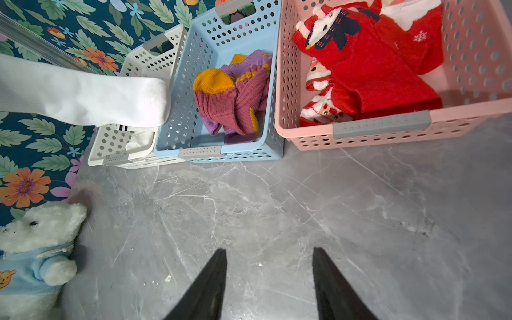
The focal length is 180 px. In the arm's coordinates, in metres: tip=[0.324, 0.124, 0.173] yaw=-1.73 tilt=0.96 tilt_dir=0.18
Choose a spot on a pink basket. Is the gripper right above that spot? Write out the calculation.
Pink basket: pixel (472, 81)
Spot straight below the gripper: (319, 248)
Gap right in the image ≈ 0.184 m
Gap up in the image ≈ 0.155 m
Image right, in the arm's axes = (cos(yaw), sin(yaw)) = (cos(-1.73), sin(-1.73)) = (-0.159, -0.987)
Image up, in the arm's axes = (-sin(yaw), cos(yaw)) = (0.987, -0.159)
Move = gap right · image right + gap up · image up = 0.184 · (-0.159, -0.987) + 0.155 · (0.987, -0.159) = (0.124, -0.206) m
Goal = tip + move = (0.324, 0.124) + (0.124, -0.206) = (0.448, -0.082) m
Length of the move = √(0.124² + (-0.206)²) = 0.240 m
Lined up (within 0.02 m)? 0.240 ≥ 0.02, so no
